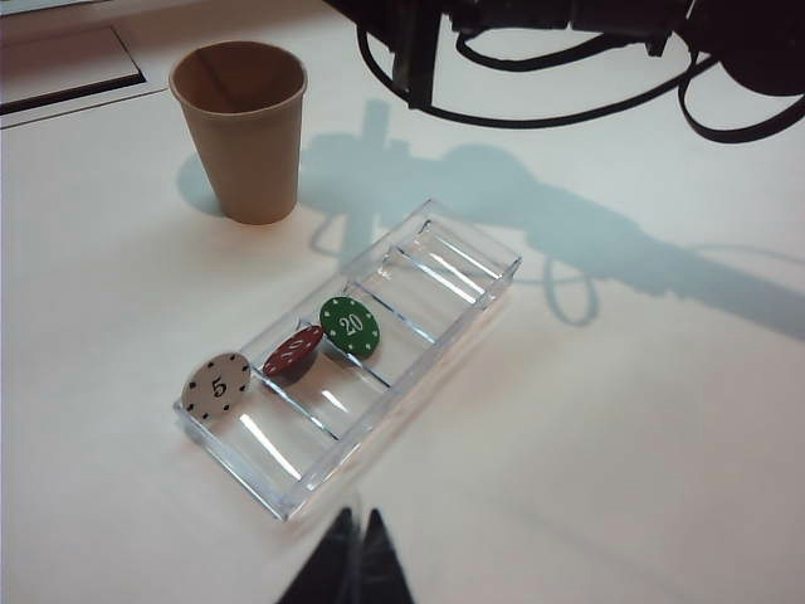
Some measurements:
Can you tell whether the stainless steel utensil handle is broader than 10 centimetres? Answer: Not in the image
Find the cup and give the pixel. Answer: 243,126
